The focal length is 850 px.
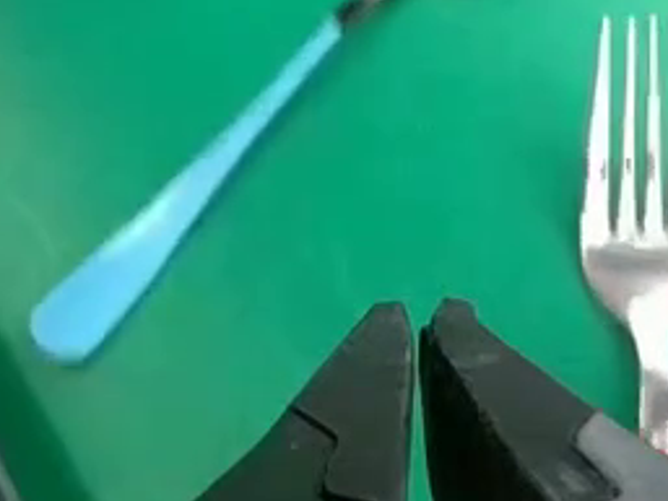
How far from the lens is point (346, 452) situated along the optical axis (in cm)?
6.8

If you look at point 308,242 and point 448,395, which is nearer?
point 448,395

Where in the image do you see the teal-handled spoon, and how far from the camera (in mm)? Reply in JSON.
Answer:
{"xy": [276, 107], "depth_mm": 254}

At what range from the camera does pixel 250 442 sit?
213 mm

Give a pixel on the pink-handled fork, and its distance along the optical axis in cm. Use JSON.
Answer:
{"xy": [640, 237], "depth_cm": 22.0}

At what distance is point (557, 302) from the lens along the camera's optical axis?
0.714 ft

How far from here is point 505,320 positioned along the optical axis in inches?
8.56

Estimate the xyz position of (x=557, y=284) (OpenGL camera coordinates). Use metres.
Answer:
(0.058, -0.009, -0.220)

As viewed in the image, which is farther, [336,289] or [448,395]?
[336,289]

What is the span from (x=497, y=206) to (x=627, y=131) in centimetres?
4.3

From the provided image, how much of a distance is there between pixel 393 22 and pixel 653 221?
3.93 inches

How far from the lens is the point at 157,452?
8.47 inches

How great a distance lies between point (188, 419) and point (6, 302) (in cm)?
6.4

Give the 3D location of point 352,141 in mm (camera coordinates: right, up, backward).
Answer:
(5, 32, -246)

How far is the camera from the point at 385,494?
63 mm

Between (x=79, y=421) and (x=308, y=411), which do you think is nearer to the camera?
(x=308, y=411)

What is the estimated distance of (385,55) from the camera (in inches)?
10.12

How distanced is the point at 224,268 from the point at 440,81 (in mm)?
84

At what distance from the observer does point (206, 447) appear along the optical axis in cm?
21.4
